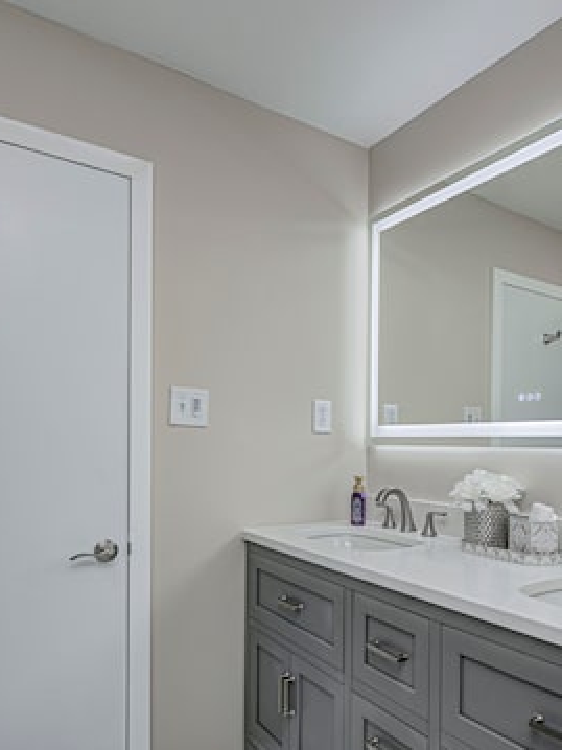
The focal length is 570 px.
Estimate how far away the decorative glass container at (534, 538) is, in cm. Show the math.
Endpoints: (508, 535), (559, 535)
Actual size ≈ 14.2 cm
Size in pixels = 559 − 508 = 51 px
Depth = focal length × actual size / size in pixels = 570 × 14.2 / 51 = 158.7 cm
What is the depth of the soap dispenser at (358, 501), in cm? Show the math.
Endpoints: (358, 475), (358, 526)
Actual size ≈ 20.2 cm
Size in pixels = 526 − 475 = 51 px
Depth = focal length × actual size / size in pixels = 570 × 20.2 / 51 = 225.8 cm
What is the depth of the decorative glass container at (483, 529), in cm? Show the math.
Endpoints: (463, 526), (509, 526)
Actual size ≈ 14.0 cm
Size in pixels = 509 − 463 = 46 px
Depth = focal length × actual size / size in pixels = 570 × 14.0 / 46 = 173.5 cm
